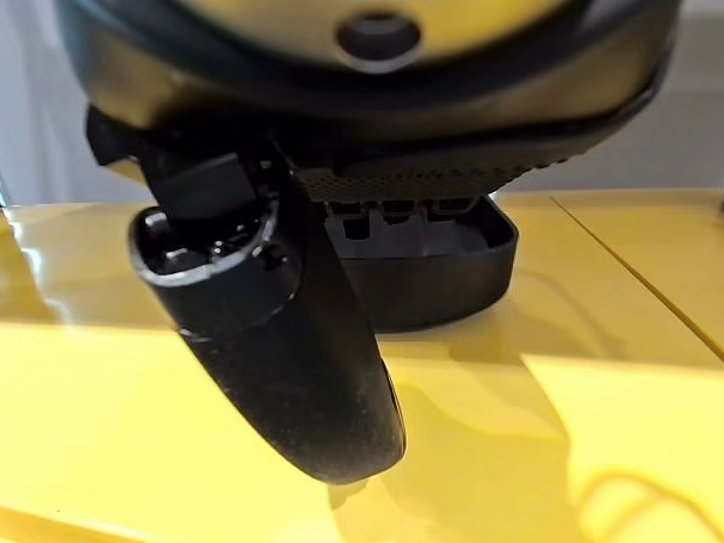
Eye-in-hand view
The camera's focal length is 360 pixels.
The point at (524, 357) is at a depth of 6.1 in.
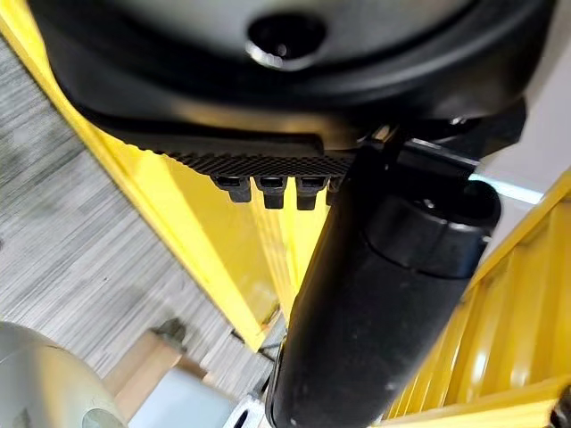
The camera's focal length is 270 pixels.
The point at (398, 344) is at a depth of 2.6 in.
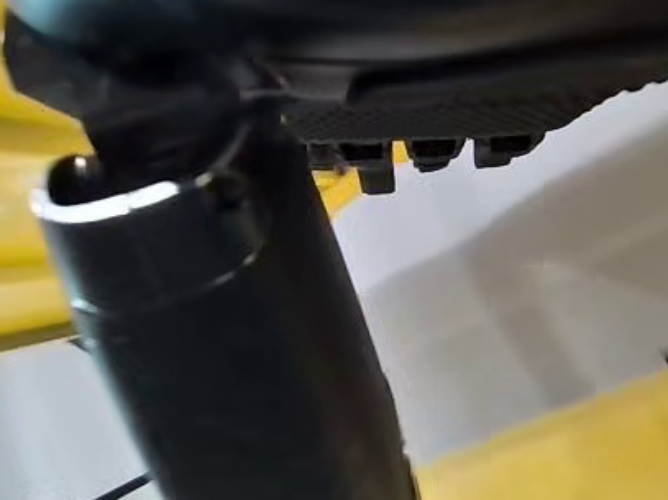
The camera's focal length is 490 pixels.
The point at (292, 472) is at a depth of 2.6 in.
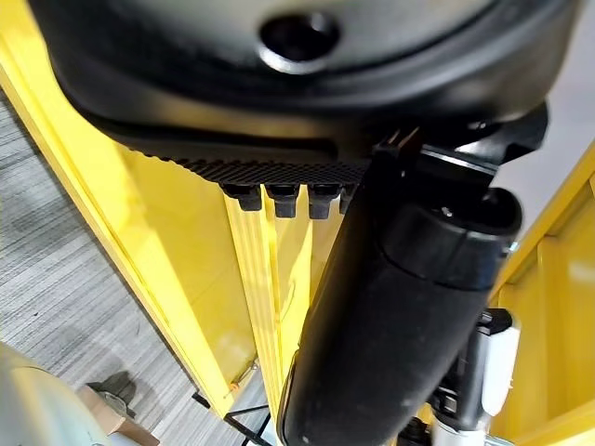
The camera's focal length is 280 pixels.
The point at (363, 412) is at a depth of 2.9 in.
